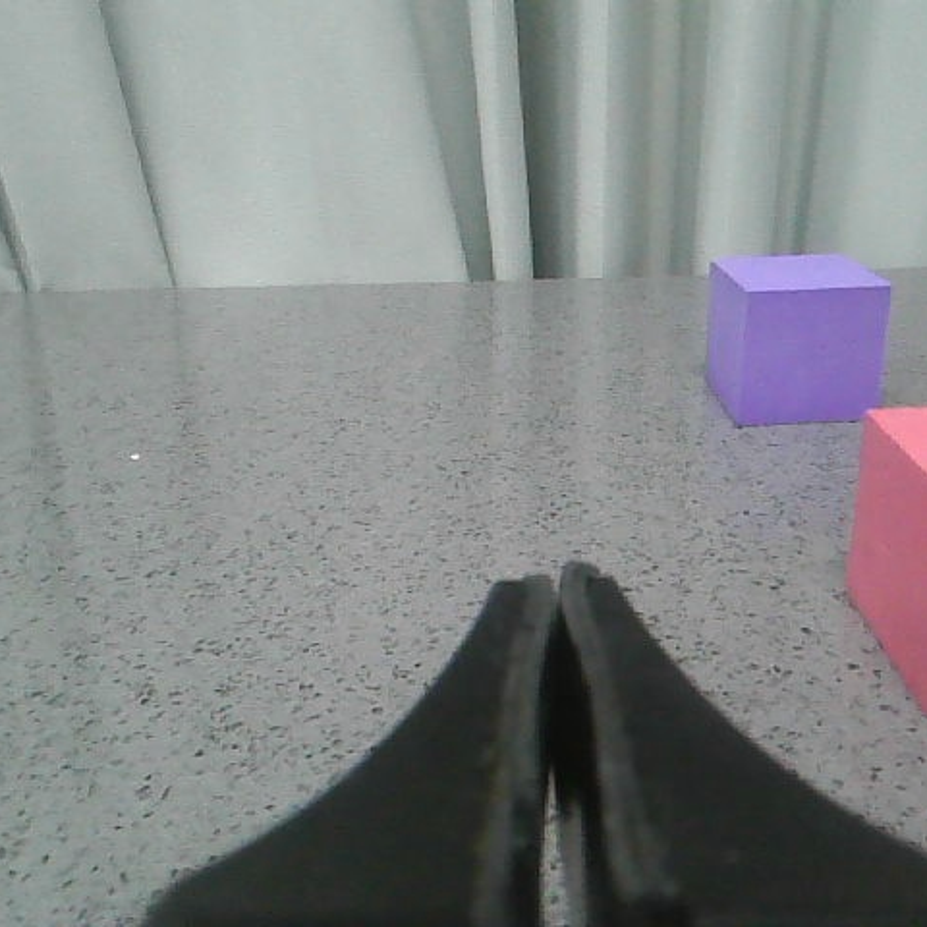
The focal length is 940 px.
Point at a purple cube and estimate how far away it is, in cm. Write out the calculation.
Location: (796, 319)
Opposite edges: (709, 339), (885, 339)
Apparent size = 885 − 709 = 176 px
Real size ≈ 7.7 cm
Distance = focal length × real size / apparent size = 940 × 7.7 / 176 = 41.1 cm
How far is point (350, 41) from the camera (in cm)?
57.9
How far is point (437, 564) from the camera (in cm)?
30.3
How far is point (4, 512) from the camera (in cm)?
34.1
